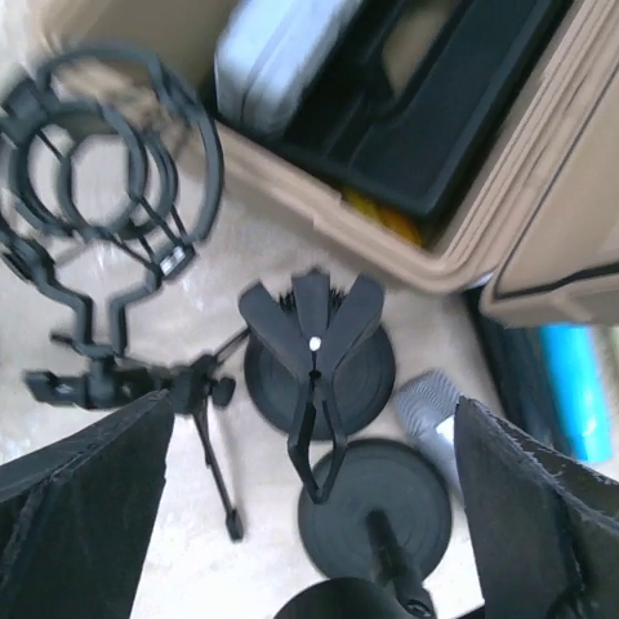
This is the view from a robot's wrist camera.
**Question:** what's the side-to-side gap from the fingers to the black shock-mount stand at 147,231
Give it in inches. Use signs: + is right.
**Answer:** -2.7

**Question:** How much does the wrist need to advance for the fingertips to be even with the black shock-mount stand at 147,231? Give it in inches.
**Answer:** 3.5

**Question:** Depth to the black forked clip, please. Give it in inches.
**Answer:** 6.9

